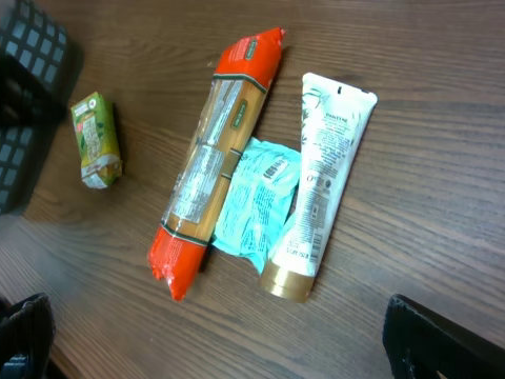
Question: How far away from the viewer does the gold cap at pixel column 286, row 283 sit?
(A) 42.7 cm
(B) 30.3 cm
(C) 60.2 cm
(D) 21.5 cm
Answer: (B) 30.3 cm

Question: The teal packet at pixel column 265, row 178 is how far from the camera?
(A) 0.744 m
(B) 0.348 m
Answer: (B) 0.348 m

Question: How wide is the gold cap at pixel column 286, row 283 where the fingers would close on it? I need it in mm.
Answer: 23 mm

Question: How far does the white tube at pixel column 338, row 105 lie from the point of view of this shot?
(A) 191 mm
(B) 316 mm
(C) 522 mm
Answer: (B) 316 mm

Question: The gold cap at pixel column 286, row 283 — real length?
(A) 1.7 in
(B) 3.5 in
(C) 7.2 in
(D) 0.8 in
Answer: (A) 1.7 in

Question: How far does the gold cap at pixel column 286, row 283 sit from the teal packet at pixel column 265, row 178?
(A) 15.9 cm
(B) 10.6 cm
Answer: (B) 10.6 cm

